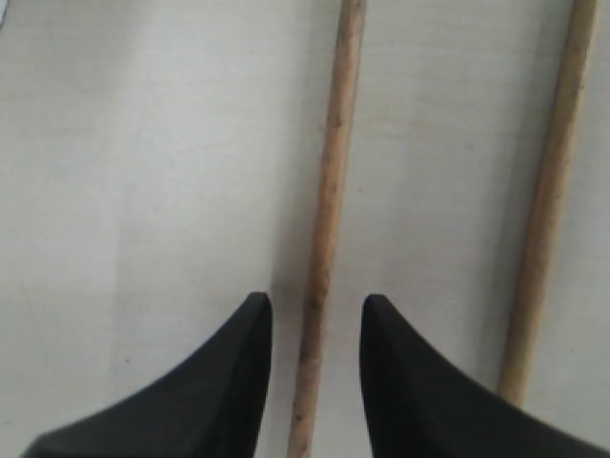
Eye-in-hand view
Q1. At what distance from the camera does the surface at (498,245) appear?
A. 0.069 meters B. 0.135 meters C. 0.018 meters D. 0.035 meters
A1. B

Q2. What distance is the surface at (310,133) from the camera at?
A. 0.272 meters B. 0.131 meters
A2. B

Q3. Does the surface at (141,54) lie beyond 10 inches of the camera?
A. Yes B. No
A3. B

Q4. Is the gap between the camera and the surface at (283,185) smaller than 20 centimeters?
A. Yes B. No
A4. A

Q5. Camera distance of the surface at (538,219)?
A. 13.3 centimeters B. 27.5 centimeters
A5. A

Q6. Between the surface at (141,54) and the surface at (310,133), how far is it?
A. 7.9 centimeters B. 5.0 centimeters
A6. B

